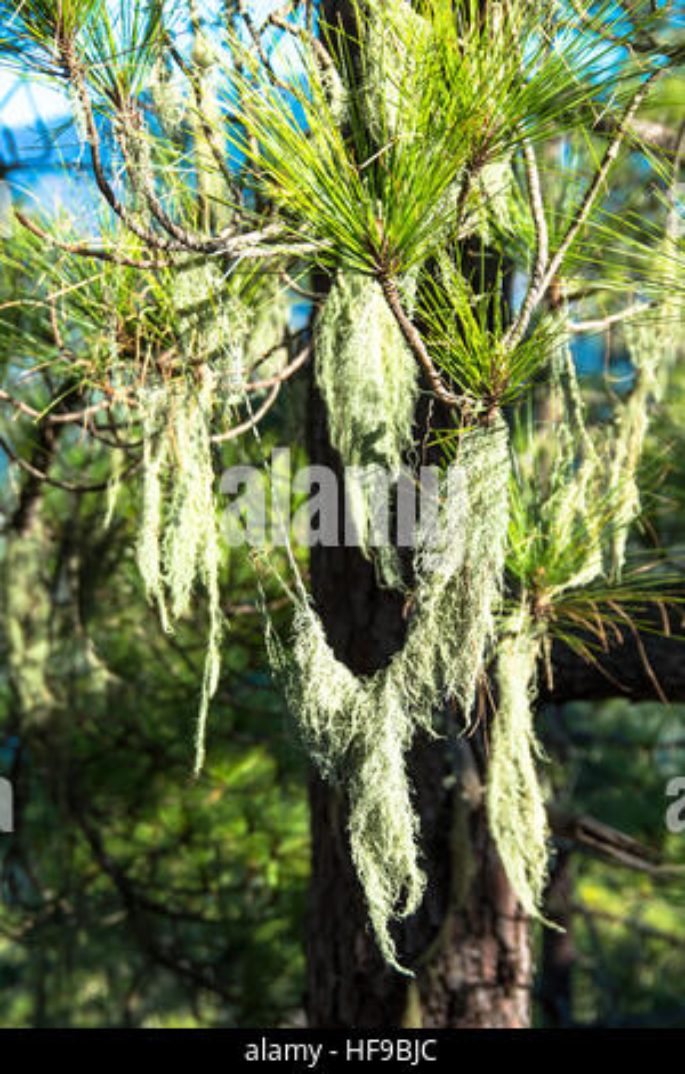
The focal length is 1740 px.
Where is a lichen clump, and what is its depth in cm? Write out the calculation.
Location: (409, 679)
Edges: (387, 958), (487, 428)
Apparent size = √((487 - 387)² + (958 - 428)²) = 539 px
Actual size ≈ 58.0 cm
Distance = focal length · actual size / apparent size = 1740 · 58.0 / 539 = 187.2 cm
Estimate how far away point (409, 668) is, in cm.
188.2
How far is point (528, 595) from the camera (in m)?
2.092
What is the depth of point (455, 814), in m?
2.604
